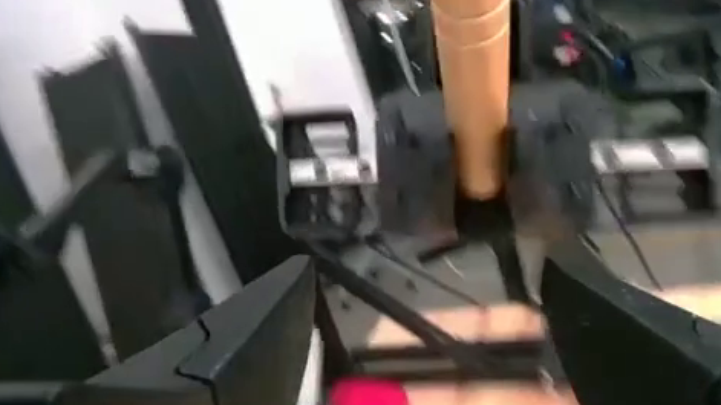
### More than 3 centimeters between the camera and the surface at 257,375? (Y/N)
Y

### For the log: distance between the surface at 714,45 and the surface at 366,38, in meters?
2.348

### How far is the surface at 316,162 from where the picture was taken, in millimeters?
229

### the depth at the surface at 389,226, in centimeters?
20.1

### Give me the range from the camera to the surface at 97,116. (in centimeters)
293.5

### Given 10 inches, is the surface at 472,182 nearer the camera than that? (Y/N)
Y

